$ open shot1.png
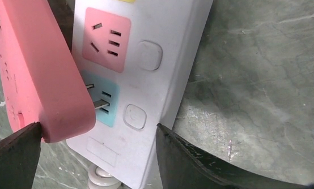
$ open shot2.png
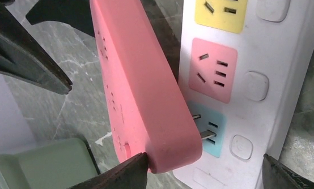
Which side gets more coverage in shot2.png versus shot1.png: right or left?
left
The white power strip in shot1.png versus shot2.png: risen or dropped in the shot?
risen
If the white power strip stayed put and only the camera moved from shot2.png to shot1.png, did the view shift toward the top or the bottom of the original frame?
the bottom
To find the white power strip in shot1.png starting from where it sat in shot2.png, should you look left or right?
left
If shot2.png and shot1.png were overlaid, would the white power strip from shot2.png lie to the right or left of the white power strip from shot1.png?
right
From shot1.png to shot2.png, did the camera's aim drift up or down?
up
